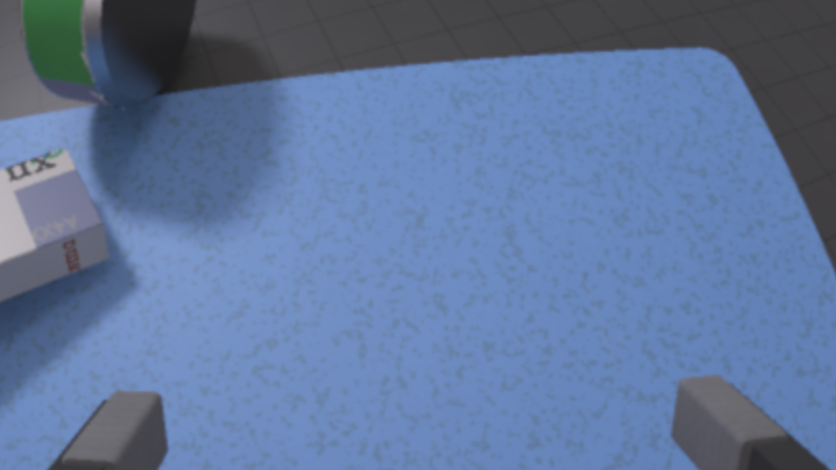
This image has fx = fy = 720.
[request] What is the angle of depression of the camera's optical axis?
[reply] 59°.
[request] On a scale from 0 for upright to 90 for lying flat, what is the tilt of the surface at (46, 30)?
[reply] 25°.
